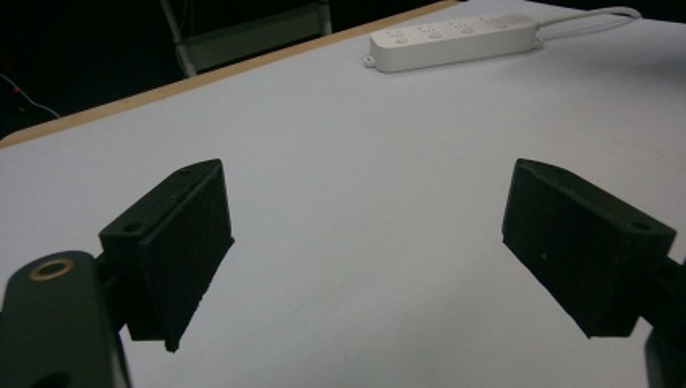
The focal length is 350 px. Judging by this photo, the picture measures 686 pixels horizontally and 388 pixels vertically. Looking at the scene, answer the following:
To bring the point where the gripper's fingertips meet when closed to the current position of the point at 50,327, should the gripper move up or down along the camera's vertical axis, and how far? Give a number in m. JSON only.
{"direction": "down", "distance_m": 0.018}

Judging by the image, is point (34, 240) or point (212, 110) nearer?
point (34, 240)

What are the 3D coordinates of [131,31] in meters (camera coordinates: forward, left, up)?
(1.544, 0.937, 0.723)

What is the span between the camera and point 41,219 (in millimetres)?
287

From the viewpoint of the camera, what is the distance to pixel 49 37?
58.43 inches

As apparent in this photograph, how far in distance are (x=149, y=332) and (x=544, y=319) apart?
184 millimetres

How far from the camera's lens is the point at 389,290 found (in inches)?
8.03

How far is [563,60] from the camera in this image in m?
0.42

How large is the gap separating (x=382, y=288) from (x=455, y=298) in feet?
0.13

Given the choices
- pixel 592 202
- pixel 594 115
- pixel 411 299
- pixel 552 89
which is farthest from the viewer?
pixel 552 89

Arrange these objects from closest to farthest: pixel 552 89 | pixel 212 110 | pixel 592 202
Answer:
1. pixel 592 202
2. pixel 552 89
3. pixel 212 110

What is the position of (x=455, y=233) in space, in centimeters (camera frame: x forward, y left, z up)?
(23.1, -7.4, -2.6)

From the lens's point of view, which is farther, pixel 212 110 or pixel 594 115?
pixel 212 110

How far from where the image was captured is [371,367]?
17.1 cm

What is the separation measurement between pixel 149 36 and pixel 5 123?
0.72 m

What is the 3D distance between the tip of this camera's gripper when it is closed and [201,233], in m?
0.05

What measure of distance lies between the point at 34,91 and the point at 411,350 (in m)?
2.07

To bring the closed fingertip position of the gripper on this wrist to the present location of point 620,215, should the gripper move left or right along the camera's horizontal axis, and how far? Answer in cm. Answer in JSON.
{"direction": "right", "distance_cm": 4.7}

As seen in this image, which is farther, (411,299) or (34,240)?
(34,240)

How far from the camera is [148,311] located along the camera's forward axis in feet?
0.23

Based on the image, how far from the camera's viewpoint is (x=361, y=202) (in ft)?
0.86

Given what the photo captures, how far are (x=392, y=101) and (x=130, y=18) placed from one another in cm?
163.8

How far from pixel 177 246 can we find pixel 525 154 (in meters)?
0.28

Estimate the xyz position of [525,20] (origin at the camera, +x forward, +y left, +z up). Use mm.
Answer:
(439, -229, 219)

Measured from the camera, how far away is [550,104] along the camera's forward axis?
13.53 inches

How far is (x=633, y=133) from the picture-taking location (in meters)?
0.29

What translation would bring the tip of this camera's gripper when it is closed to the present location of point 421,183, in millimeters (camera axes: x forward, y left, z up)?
(161, -51, 10)
